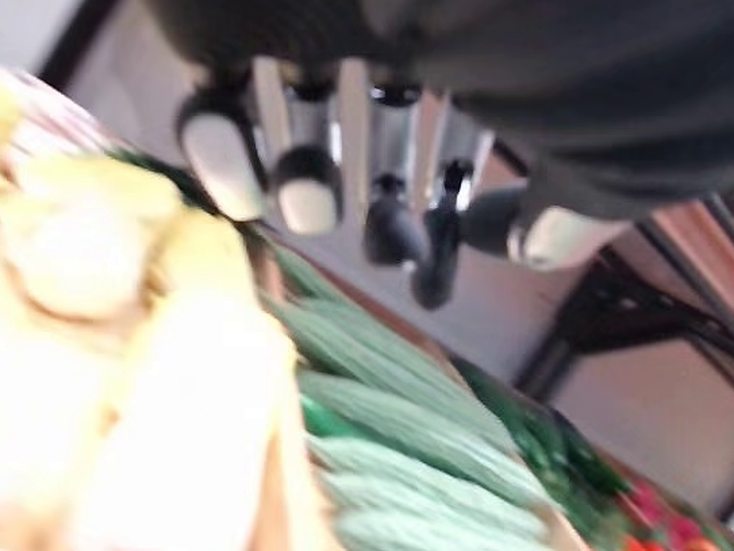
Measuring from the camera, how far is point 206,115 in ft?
0.314

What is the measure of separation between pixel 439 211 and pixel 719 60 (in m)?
0.077

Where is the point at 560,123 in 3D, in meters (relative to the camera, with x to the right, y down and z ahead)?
(0.029, -0.023, 0.063)

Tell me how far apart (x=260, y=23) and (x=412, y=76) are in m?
0.027

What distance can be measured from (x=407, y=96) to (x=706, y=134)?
0.210 ft

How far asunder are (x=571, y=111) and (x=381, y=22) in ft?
0.102

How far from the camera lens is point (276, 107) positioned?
104 mm

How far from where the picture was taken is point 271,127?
107 millimetres

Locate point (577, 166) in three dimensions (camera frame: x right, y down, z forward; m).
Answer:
(0.037, -0.019, 0.072)

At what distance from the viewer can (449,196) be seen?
0.123 meters

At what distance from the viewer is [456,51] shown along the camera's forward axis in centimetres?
6.0

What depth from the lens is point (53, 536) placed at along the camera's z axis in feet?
0.467

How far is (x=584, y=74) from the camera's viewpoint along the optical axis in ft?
0.179

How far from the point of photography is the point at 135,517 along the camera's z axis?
0.145 metres

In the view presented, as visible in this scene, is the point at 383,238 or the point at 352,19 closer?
the point at 352,19

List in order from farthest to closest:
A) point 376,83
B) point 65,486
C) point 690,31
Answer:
point 65,486, point 376,83, point 690,31

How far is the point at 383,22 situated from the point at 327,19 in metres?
0.011

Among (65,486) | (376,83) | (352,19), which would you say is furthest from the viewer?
(65,486)

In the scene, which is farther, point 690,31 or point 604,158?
point 604,158

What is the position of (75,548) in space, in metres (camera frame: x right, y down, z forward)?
(-0.101, 0.095, 0.139)

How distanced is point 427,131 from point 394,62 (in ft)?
0.225

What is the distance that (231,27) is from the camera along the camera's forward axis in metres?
0.071

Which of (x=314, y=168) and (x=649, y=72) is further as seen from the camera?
(x=314, y=168)
